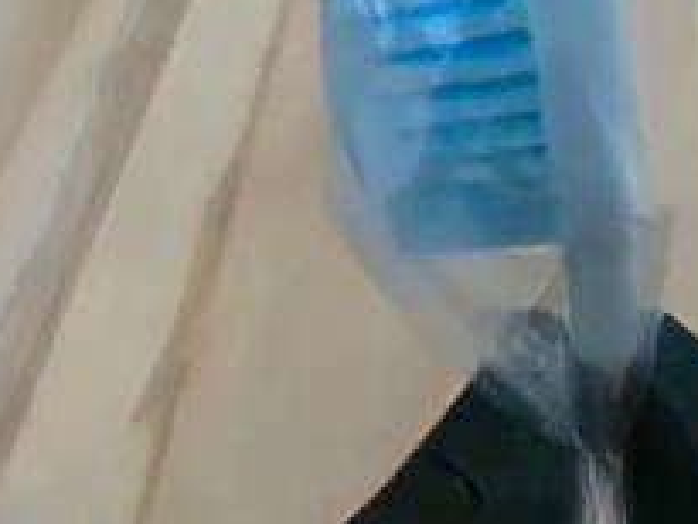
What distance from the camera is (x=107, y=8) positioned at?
0.507 m

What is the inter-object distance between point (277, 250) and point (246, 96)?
88mm

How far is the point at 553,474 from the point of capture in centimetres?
7.2

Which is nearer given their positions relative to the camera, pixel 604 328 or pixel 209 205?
pixel 604 328

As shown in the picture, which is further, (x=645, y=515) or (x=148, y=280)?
(x=148, y=280)

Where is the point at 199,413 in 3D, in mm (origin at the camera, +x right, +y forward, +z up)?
(-46, 363, -48)

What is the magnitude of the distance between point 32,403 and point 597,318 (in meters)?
0.308

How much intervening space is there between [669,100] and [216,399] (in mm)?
226

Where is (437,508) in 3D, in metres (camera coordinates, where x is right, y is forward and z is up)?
(0.006, 0.067, -0.015)

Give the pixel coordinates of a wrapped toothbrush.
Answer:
(468,28)

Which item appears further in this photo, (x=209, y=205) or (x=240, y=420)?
(x=209, y=205)

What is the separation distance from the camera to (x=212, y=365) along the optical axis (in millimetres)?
376

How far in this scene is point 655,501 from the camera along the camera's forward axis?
8.2cm

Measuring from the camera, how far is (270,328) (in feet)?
1.259

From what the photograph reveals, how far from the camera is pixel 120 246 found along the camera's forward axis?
0.412 meters

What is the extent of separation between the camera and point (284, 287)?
0.396 metres

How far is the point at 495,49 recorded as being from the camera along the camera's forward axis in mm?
86

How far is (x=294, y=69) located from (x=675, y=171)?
16.8 centimetres
